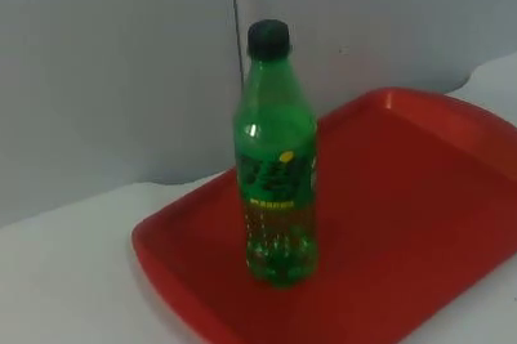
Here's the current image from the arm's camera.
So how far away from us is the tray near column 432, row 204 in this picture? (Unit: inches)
~29.7 in
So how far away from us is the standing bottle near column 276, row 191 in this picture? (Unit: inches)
~23.9 in
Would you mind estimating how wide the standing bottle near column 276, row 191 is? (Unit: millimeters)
~62 mm
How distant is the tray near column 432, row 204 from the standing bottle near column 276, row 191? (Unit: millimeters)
~217 mm
